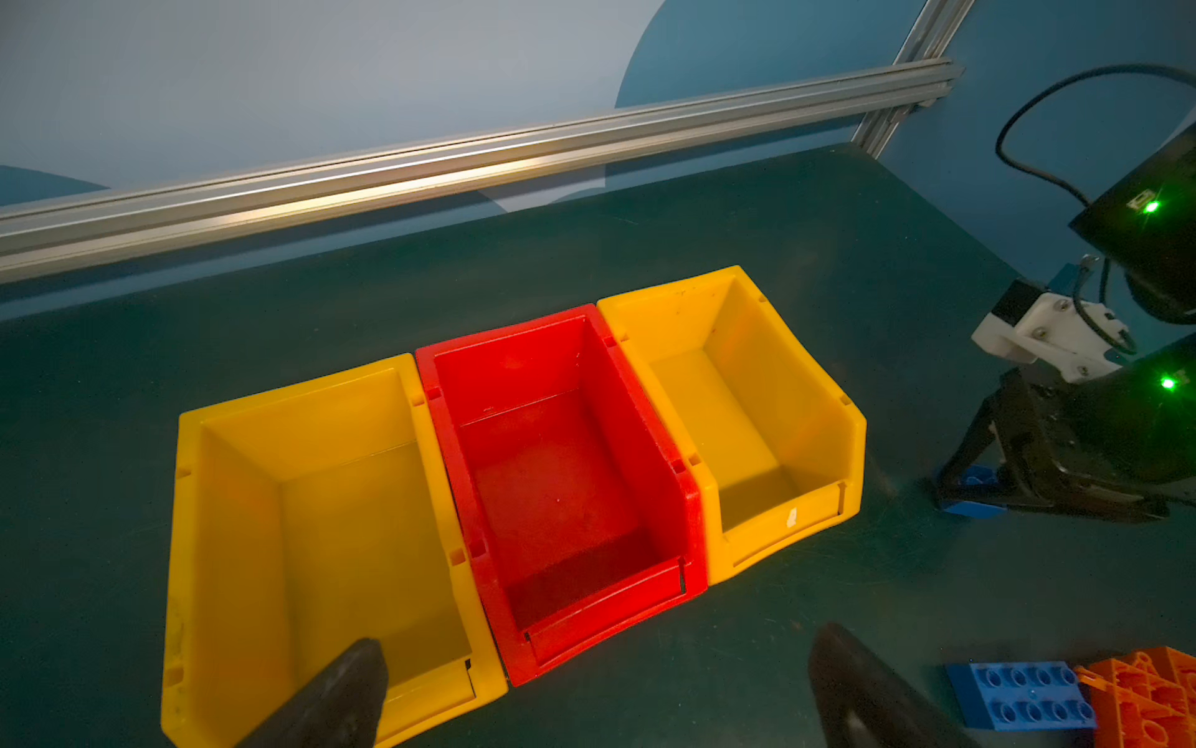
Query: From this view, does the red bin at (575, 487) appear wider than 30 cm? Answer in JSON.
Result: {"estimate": false}
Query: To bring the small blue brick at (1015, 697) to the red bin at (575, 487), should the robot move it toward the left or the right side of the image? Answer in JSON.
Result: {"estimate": "left"}
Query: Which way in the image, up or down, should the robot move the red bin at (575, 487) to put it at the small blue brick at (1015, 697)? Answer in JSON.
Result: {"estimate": "down"}
